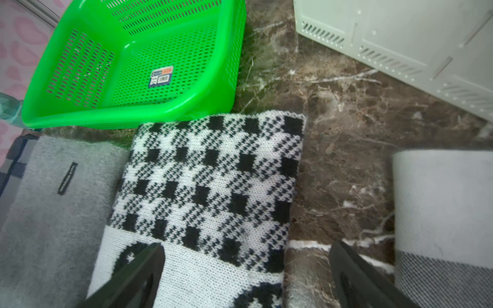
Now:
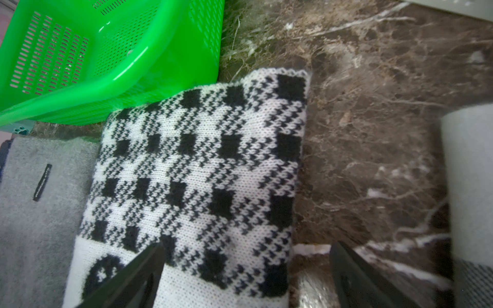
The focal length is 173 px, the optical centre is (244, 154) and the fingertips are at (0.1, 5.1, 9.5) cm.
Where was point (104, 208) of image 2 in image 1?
[135, 203]
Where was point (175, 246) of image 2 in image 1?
[199, 235]
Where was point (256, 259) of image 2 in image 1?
[263, 245]
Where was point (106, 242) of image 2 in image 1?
[137, 231]
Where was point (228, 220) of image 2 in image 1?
[243, 216]
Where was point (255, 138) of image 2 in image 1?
[266, 158]
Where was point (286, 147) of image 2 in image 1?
[287, 167]
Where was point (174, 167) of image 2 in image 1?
[199, 174]
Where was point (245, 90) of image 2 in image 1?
[260, 123]
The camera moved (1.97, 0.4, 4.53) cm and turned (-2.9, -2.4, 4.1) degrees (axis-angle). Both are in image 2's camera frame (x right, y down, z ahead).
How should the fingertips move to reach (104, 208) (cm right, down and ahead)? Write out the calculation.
In image 1: (135, 203)
Lens distortion: small
Without the rotation = (135, 203) rotated by (2.9, 2.4, -4.1) degrees = (150, 200)
Disparity in x = 150 − 104 = 46 px
Pixels from centre = 150 − 244 = -94 px
Depth = (focal length × move right − pixels from centre × move ahead) / disparity = (173 × 1.97 − (-94) × 4.53) / 46 = (340.81 − (-425.82)) / 46 = 766.63 / 46 = 16.7 cm
Right of the camera ≈ -13.6 cm
Down from the camera ≈ 4.8 cm
Offset = (right, down, depth) − fingertips = (-13.6, 4.8, 16.7) − (0.1, 5.1, 9.5) = (-13.7, -0.3, 7.2) cm
Between the fingers? no
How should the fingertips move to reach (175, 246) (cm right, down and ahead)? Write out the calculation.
In image 1: (199, 235)
Lens distortion: small
Without the rotation = (199, 235) rotated by (2.9, 2.4, -4.1) degrees = (213, 227)
Disparity in x = 213 − 175 = 38 px
Pixels from centre = 213 − 244 = -31 px
Depth = (focal length × move right − pixels from centre × move ahead) / disparity = (173 × 1.97 − (-31) × 4.53) / 38 = (340.81 − (-140.43)) / 38 = 481.24 / 38 = 12.7 cm
Right of the camera ≈ -5.1 cm
Down from the camera ≈ 6.3 cm
Offset = (right, down, depth) − fingertips = (-5.1, 6.3, 12.7) − (0.1, 5.1, 9.5) = (-5.2, 1.2, 3.2) cm
Between the fingers? no
